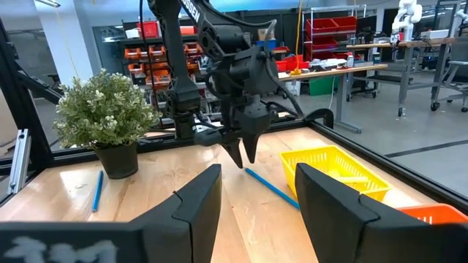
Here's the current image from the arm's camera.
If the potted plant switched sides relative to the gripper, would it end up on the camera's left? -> no
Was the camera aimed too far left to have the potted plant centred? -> no
